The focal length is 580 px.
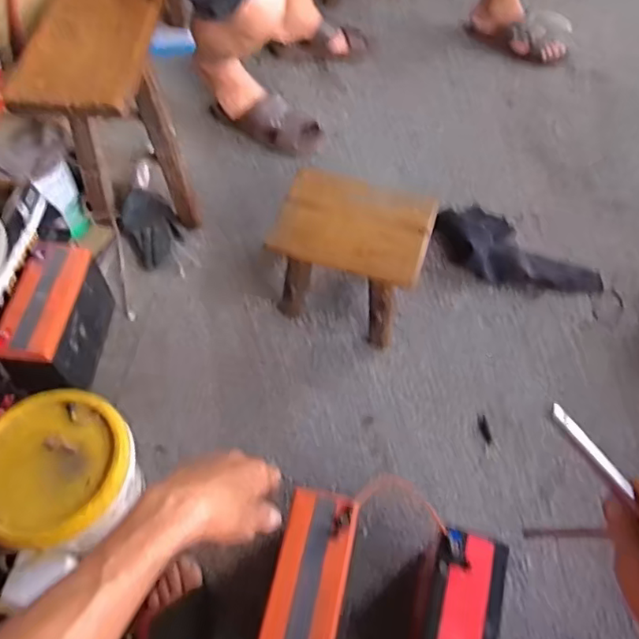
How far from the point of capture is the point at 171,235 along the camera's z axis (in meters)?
1.043

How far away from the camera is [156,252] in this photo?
102.7cm

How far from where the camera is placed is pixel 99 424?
73.4 centimetres

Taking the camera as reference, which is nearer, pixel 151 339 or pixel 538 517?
pixel 538 517

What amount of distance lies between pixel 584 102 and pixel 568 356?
26.58 inches

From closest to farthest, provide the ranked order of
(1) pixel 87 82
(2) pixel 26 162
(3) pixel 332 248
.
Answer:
(1) pixel 87 82
(3) pixel 332 248
(2) pixel 26 162

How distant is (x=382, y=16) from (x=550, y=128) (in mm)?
542

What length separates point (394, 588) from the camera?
0.807 metres

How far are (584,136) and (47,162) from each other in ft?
3.572

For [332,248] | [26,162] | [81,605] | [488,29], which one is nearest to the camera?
[81,605]

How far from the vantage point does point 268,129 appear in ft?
3.873

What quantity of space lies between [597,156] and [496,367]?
1.871 ft

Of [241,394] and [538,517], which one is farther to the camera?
[241,394]

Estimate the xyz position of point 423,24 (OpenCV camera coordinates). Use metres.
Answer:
(0.277, -0.789, 1.445)

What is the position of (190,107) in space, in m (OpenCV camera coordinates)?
(-0.281, -0.466, 1.232)

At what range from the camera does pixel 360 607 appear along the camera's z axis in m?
0.803

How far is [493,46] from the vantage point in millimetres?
1409

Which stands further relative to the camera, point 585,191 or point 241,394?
point 585,191

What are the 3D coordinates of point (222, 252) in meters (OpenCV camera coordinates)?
(-0.174, -0.124, 1.041)

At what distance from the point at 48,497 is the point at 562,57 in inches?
56.35

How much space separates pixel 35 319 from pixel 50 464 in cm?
21.0

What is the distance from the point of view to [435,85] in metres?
1.347

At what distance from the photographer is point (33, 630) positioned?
0.346m
